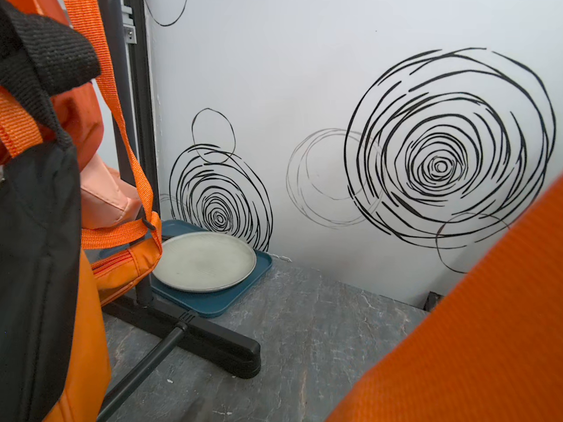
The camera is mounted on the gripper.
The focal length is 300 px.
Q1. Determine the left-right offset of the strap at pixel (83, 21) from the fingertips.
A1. 140 mm left

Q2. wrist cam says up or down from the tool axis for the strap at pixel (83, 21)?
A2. up

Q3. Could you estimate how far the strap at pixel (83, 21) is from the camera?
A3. 215 mm

